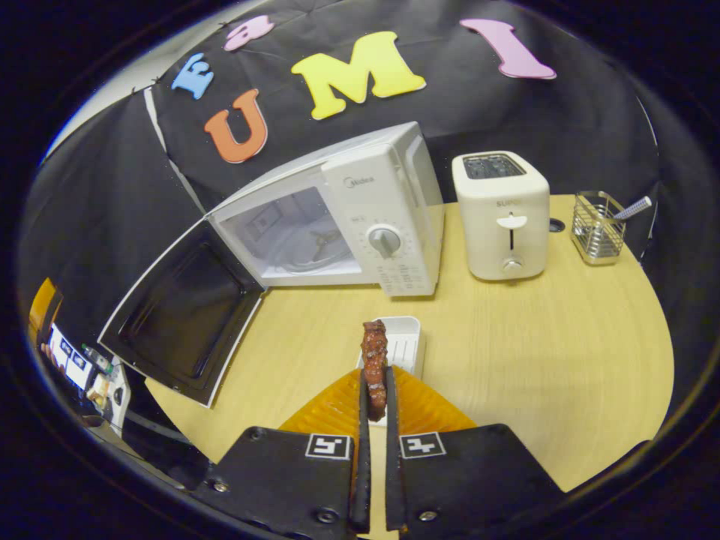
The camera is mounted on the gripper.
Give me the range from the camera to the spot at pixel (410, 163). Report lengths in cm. Looks like 27.5 centimetres.
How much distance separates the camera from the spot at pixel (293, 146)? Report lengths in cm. It's roughly 67.1 centimetres from the lens.
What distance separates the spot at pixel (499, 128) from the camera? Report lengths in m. I'd say 0.451 metres.
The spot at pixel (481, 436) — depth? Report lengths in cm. Roughly 5.4 centimetres from the viewpoint.
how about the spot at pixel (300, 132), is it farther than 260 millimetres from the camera Yes.
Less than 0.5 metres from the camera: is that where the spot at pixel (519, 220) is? Yes.
